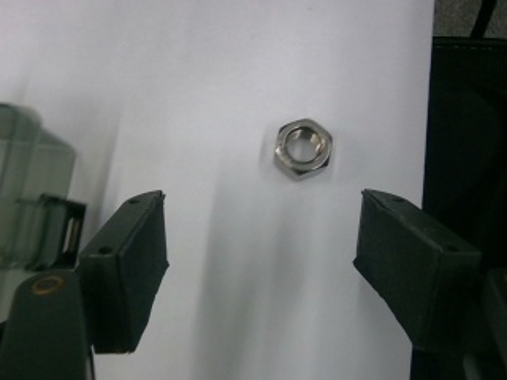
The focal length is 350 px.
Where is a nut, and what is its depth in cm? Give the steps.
Location: (304, 130)
Endpoints: (304, 119), (304, 178)
Size in pixels = 178 − 119 = 59 px
Real size ≈ 2.3 cm
Depth = focal length × real size ÷ size in pixels = 350 × 2.3 ÷ 59 = 13.6 cm
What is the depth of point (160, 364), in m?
0.133
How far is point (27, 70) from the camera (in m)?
0.160
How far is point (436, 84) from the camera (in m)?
0.272
